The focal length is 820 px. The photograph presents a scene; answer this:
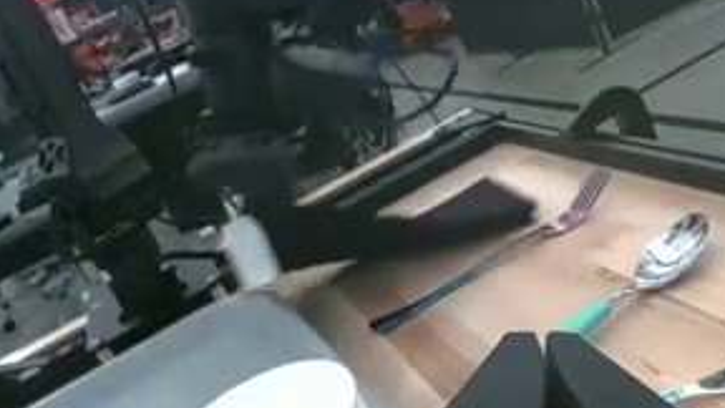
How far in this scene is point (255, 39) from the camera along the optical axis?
0.529m

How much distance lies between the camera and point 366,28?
54.2cm

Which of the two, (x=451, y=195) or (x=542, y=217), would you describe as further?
(x=451, y=195)

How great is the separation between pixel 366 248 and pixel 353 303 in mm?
73

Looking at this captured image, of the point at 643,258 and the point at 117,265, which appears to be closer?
the point at 643,258

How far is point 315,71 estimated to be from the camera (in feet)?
1.775

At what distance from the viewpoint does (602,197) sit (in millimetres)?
590

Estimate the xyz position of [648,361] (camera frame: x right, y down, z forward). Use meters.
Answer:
(0.143, 0.079, 0.393)

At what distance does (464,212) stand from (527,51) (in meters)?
3.551

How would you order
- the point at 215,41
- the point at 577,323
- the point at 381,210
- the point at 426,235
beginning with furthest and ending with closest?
1. the point at 381,210
2. the point at 426,235
3. the point at 215,41
4. the point at 577,323

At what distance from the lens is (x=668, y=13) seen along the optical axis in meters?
3.732

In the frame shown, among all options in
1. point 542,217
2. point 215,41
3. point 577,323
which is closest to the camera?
point 577,323

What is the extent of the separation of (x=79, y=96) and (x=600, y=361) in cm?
66.2

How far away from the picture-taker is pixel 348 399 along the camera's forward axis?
0.980ft

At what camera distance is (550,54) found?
157.76 inches

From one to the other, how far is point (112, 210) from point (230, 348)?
16.2cm

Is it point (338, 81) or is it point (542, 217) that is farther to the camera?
point (542, 217)

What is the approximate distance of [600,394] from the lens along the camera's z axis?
0.269ft

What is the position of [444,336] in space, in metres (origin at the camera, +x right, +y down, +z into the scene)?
(0.053, 0.083, 0.512)

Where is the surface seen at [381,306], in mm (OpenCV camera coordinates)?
(15, 74, 593)

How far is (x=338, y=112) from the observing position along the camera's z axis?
1.806 ft

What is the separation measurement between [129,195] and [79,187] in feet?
0.143

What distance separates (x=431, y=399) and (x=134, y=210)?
373mm
